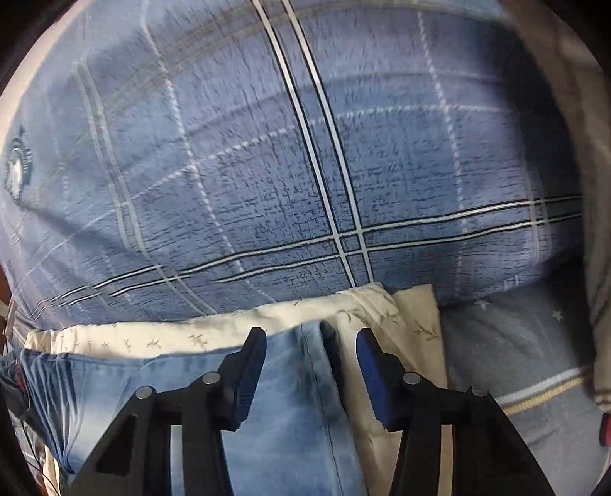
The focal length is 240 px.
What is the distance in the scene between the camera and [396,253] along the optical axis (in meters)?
0.16

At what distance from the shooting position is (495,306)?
0.16m

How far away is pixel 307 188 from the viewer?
141 millimetres

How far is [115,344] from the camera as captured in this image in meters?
0.23

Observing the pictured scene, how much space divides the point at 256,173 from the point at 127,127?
0.11 metres

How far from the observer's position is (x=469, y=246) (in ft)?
0.48

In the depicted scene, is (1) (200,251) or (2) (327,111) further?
(1) (200,251)

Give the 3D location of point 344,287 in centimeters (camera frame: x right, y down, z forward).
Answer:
(3.0, 3.1, 17.9)

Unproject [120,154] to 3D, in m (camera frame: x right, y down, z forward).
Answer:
(-0.138, -0.074, 0.128)

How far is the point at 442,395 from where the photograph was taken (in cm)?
5.6

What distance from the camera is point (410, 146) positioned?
0.12 metres

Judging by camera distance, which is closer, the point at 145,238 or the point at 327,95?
the point at 327,95

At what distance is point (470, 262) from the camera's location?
0.15 metres

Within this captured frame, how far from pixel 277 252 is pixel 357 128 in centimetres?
9.8

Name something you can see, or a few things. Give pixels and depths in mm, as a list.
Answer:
- jeans (297,403): 121 mm

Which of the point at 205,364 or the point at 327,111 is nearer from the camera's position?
the point at 327,111

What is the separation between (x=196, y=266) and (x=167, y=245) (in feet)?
0.10

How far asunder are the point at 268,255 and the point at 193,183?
7.4 cm
